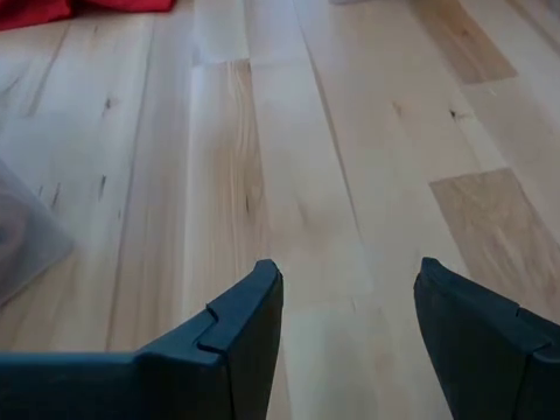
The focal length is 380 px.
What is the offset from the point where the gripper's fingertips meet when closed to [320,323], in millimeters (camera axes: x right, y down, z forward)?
(-1, 31, 60)

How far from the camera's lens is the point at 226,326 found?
2.65 inches

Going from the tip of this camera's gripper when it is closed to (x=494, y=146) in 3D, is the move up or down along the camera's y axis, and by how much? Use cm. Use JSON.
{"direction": "up", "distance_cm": 5.8}

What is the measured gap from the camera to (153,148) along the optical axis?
9.97 inches

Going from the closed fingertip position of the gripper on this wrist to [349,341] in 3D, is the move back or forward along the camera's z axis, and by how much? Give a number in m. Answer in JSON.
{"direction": "forward", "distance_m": 0.054}

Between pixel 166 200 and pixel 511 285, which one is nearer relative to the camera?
pixel 511 285

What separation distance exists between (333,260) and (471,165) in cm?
10.0

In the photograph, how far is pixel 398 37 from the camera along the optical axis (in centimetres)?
29.3

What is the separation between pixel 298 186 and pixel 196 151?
7.4cm

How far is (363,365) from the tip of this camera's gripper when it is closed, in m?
0.07

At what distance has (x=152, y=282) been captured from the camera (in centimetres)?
19.4

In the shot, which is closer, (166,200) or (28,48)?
(166,200)

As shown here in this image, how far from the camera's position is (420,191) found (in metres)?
0.20

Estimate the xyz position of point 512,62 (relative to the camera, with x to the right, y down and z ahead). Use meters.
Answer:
(0.167, -0.106, 0.256)

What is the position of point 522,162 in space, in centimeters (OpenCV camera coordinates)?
(13.8, -2.7, 20.3)

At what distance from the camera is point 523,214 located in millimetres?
184

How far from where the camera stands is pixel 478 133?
22.1 cm

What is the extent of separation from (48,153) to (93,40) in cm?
14.4

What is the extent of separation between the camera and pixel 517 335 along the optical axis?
0.06 meters

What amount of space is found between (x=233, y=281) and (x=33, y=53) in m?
0.30

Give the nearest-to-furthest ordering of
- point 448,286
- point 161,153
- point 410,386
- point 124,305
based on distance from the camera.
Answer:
1. point 448,286
2. point 410,386
3. point 124,305
4. point 161,153

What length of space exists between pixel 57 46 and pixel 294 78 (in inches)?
8.86

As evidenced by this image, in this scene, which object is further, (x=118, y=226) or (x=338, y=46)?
(x=338, y=46)

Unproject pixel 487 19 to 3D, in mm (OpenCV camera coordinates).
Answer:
(168, -155, 292)

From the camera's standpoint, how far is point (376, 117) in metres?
0.24

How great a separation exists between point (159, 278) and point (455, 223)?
154 millimetres

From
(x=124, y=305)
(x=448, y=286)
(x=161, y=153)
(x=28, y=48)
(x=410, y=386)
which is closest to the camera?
(x=448, y=286)
